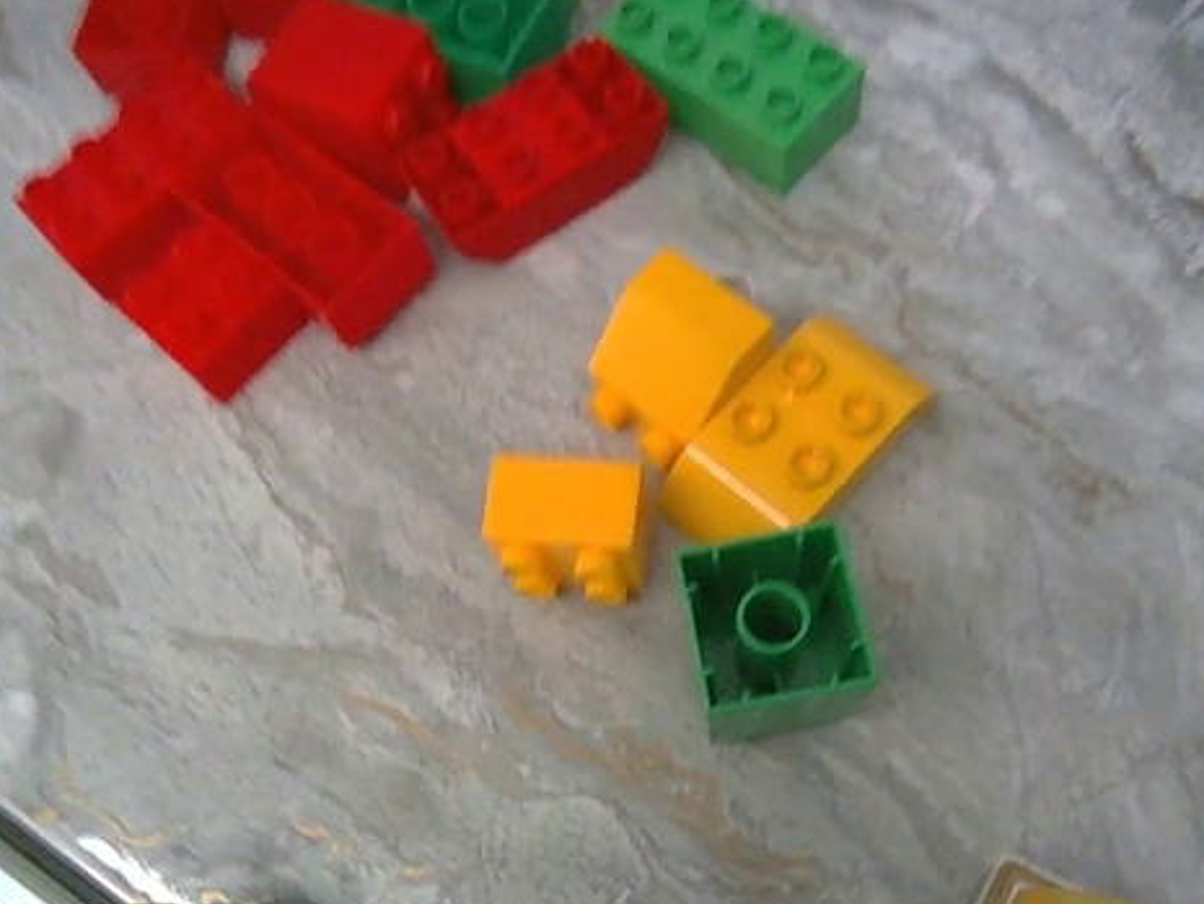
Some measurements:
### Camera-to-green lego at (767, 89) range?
about 9.6 inches

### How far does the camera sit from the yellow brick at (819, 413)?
about 8.6 inches

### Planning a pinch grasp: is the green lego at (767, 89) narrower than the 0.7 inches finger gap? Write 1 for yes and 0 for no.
0

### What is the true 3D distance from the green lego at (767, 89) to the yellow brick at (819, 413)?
about 3.4 inches

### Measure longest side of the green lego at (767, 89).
about 2.6 inches

